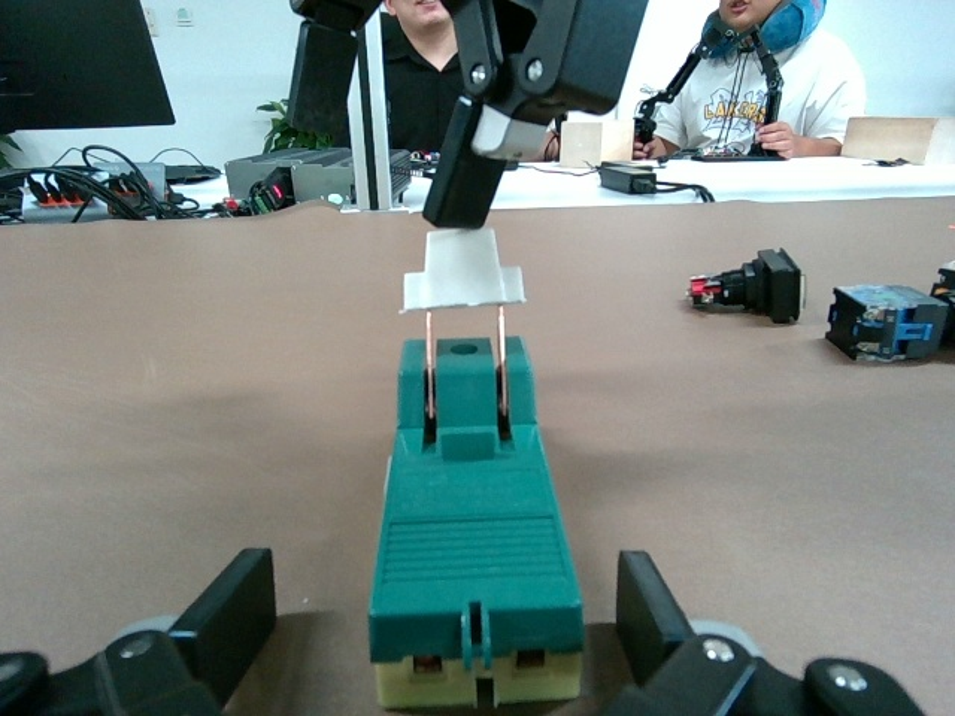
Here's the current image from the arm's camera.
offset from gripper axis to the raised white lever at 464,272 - Right by 0.2 in, up by 3.6 in.
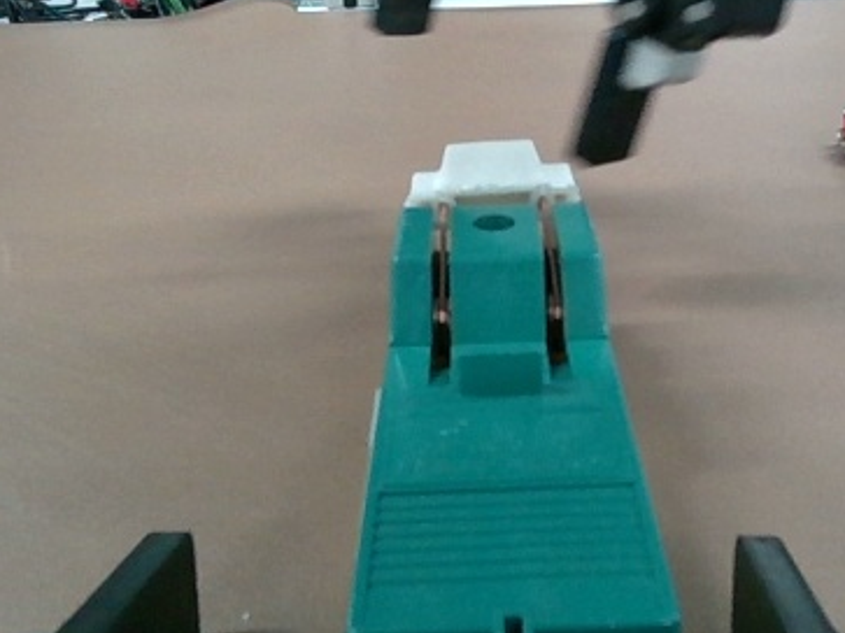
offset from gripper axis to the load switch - Right by 0.3 in, up by 1.1 in.
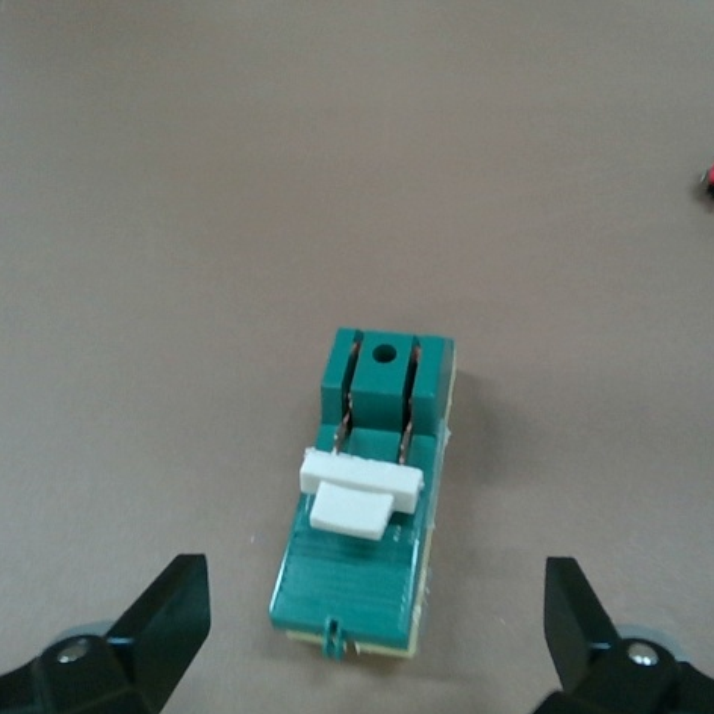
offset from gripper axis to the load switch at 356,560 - Left by 0.3 in, up by 0.0 in.
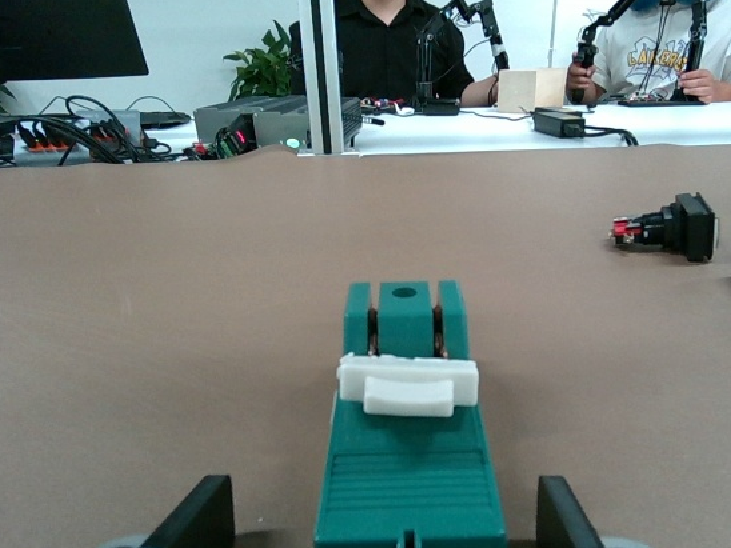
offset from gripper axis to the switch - Right by 0.3 in, up by 0.9 in.
